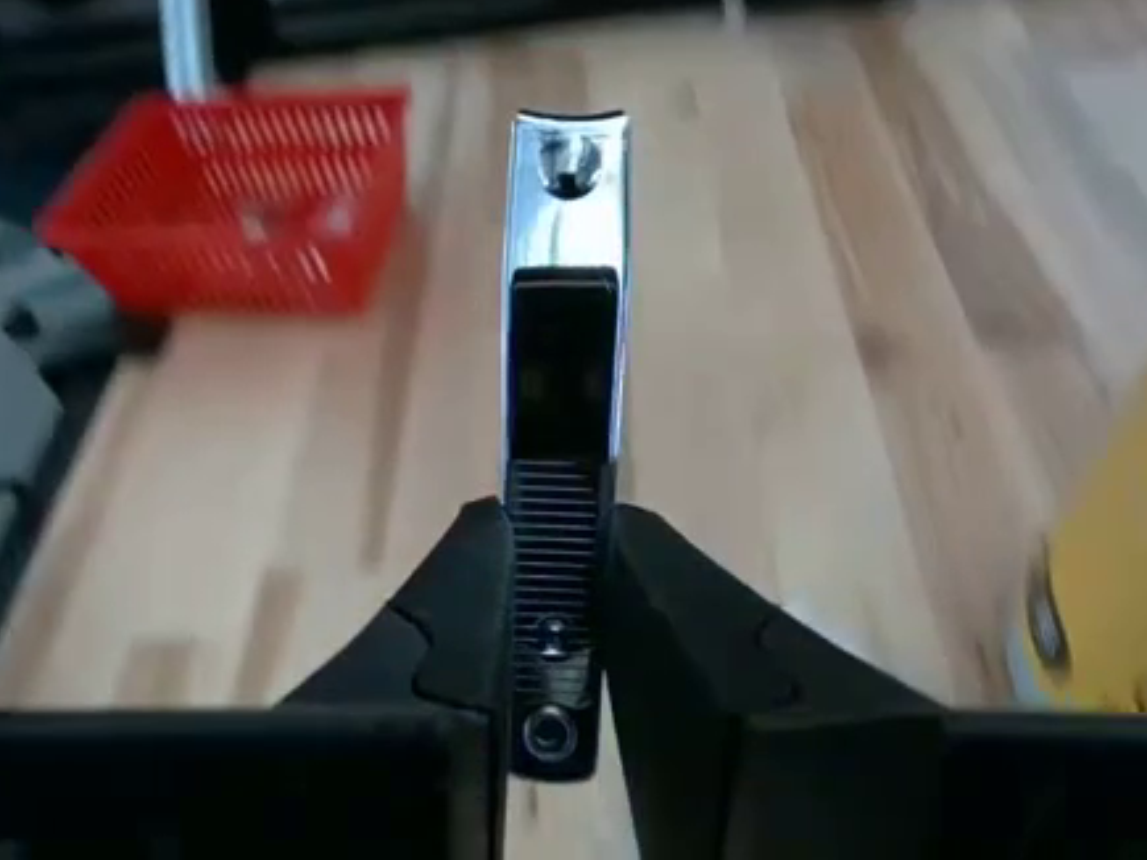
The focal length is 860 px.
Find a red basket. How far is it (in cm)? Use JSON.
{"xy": [225, 209], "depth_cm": 46.8}
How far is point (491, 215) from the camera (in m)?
0.428
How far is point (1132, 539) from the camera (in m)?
0.174
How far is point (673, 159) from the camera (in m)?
0.432
